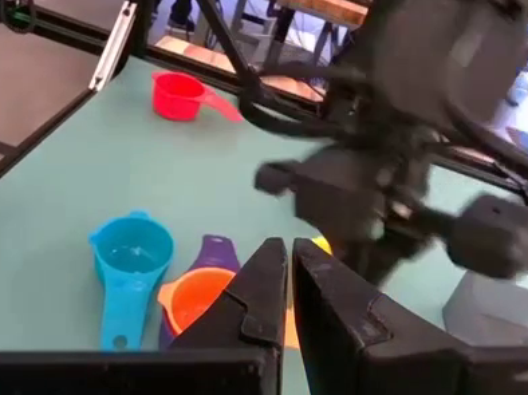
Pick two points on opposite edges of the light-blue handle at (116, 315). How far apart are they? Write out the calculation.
Real span ~ 3.2 cm
Edges: (102, 314), (143, 317)
Span in the image = sqrt((143 - 102)**2 + (317 - 314)**2) = 41 px
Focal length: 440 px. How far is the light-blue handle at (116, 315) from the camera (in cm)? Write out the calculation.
Depth = focal length * real span / span in the image = 440 * 3.2 / 41 = 34.3 cm
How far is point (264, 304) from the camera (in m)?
0.07
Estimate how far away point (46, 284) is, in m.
0.38
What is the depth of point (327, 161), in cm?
25.1
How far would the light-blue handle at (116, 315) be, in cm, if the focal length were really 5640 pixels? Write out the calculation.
Depth = focal length * real span / span in the image = 5640 * 3.2 / 41 = 440.2 cm
